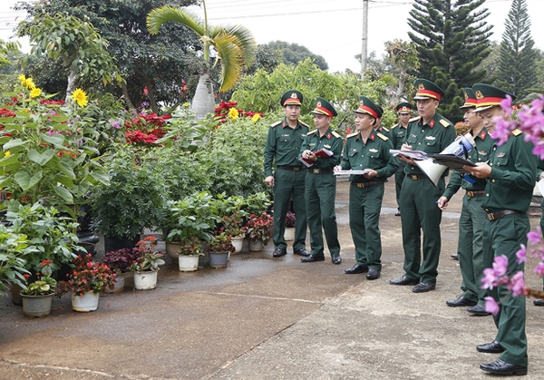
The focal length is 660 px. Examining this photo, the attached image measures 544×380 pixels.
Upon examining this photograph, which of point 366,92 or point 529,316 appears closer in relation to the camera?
point 529,316

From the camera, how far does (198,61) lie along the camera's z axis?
11.9 metres

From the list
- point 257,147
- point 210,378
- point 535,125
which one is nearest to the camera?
point 535,125

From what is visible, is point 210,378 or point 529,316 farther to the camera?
point 529,316

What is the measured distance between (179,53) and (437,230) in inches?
778

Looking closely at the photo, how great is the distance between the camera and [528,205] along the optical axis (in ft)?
13.8

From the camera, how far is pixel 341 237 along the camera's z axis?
9453mm

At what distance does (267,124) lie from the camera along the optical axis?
432 inches

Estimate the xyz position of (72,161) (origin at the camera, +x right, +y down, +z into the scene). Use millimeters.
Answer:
(-1817, -257, 6051)

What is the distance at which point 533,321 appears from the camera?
205 inches

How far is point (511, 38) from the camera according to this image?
44.9 m

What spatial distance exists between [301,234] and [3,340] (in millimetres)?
4131

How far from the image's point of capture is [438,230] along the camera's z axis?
20.3 feet

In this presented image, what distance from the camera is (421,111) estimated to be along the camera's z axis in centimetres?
621

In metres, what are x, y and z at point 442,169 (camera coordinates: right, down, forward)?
(1.53, -0.19, 5.93)

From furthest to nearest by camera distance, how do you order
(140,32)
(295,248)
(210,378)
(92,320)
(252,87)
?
(140,32), (252,87), (295,248), (92,320), (210,378)

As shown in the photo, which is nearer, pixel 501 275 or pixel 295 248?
pixel 501 275

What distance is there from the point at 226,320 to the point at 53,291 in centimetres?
143

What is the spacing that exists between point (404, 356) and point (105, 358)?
1949mm

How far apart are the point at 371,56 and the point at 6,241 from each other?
196 feet

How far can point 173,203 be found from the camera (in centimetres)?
711

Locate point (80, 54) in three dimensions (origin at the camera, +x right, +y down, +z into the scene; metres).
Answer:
(-2.22, -1.56, 7.66)

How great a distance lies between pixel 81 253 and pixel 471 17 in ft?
102
